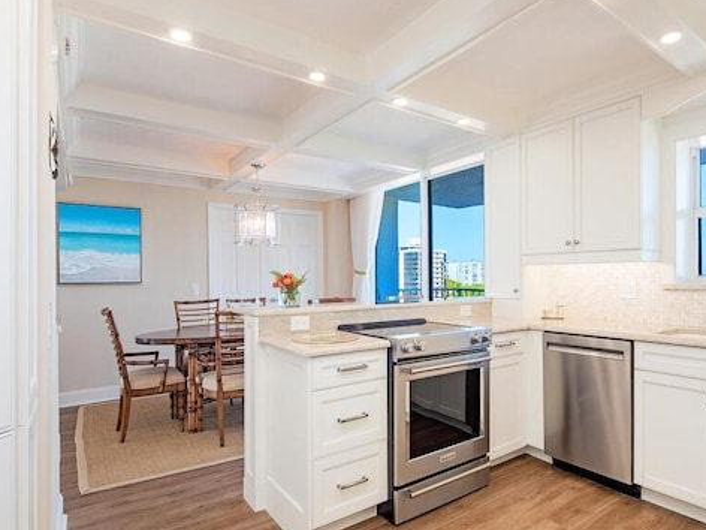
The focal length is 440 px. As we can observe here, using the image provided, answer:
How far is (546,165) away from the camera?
10.2 feet

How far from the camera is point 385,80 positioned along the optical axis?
2.56m

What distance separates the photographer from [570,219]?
2.93m

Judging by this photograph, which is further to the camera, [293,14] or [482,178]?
[482,178]

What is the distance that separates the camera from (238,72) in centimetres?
296

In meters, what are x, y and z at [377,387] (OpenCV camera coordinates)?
(0.14, 0.64, 2.24)

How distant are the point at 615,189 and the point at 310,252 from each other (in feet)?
14.9

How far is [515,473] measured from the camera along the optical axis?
9.04ft

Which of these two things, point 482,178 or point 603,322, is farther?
point 482,178

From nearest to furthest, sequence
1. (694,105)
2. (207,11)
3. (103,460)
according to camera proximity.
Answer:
(207,11) < (694,105) < (103,460)

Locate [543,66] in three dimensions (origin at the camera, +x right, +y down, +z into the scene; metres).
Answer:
(1.20, -1.23, 2.63)

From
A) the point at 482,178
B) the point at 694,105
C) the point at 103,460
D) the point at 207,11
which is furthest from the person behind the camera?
the point at 482,178

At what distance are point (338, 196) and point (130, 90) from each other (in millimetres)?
3441

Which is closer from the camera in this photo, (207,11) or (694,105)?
(207,11)

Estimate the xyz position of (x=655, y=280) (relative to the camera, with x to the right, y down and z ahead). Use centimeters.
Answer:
(208, 11, 277)

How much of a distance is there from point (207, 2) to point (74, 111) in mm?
1591

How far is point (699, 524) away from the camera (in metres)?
2.05

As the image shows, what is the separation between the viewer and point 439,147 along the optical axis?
171 inches

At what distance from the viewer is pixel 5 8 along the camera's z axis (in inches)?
44.2

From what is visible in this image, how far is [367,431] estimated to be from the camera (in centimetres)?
221

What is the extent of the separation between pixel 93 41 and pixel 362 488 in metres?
2.82

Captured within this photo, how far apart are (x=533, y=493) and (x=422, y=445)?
2.65ft

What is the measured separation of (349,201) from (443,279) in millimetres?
2276
